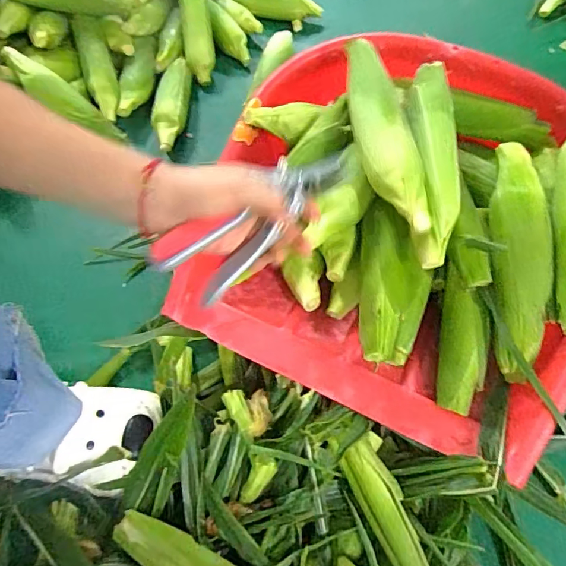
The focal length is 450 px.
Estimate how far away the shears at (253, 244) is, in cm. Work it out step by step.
Opposite edges: (154, 266), (342, 155)
Actual size parallel to the image plane: about 18.8 cm
Size in pixels = sqrt((342 - 154)^2 + (266 - 155)^2) = 218 px
Depth = focal length * actual size / size in pixels = 450 * 18.8 / 218 = 38.8 cm
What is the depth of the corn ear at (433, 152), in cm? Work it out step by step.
Opposite edges: (427, 63), (442, 264)
Actual size parallel to the image plane: about 21.2 cm
Size in pixels = sqrt((442 - 427)^2 + (264 - 63)^2) = 202 px
Depth = focal length * actual size / size in pixels = 450 * 21.2 / 202 = 47.2 cm
